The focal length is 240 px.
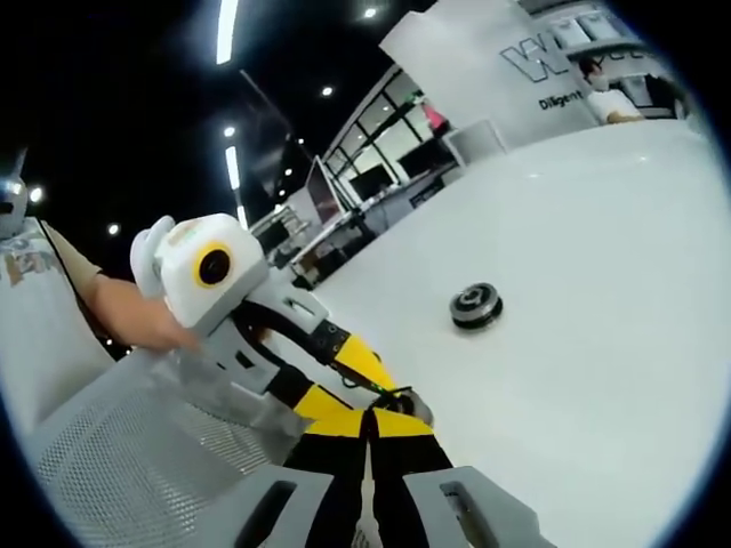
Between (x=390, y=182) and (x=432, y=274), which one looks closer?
(x=432, y=274)

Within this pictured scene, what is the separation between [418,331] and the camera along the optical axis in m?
0.221

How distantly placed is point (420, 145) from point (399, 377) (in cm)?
352.1

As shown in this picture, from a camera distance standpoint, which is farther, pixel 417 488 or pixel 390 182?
pixel 390 182

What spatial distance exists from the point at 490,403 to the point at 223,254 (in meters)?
0.182

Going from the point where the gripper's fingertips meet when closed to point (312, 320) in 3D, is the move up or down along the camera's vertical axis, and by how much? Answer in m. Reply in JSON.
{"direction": "up", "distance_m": 0.042}

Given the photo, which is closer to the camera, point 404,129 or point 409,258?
point 409,258

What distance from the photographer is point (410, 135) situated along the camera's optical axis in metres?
3.181

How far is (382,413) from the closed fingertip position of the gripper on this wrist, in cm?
2.7

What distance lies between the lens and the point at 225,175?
2932mm

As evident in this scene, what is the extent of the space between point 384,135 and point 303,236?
96.12 inches

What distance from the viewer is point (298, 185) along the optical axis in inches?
186.64

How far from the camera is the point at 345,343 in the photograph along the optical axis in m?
0.148

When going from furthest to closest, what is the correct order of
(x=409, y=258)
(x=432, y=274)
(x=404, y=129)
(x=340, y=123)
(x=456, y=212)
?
(x=340, y=123) > (x=404, y=129) > (x=456, y=212) > (x=409, y=258) > (x=432, y=274)

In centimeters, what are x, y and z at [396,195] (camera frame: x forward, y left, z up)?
(213.2, -26.7, 88.7)

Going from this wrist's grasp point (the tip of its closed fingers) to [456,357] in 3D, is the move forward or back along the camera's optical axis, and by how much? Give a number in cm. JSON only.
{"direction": "forward", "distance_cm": 3.9}

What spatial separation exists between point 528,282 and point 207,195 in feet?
13.973

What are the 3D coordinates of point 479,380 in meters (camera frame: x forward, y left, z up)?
(0.135, -0.070, -0.058)

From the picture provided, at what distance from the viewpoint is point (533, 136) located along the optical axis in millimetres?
1569

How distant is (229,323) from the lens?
0.147 meters

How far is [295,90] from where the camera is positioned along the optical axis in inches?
93.37

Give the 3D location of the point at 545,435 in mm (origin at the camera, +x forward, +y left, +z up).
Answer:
(77, -86, -70)

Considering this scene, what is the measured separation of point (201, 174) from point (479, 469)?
3.821 meters

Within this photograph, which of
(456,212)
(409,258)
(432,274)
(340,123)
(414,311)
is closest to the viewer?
(414,311)

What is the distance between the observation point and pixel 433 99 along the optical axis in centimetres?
192.4

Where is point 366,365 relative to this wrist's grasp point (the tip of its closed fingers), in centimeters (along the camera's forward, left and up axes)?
(1.8, 0.5, 1.5)

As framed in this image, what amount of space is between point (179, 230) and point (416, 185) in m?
2.246
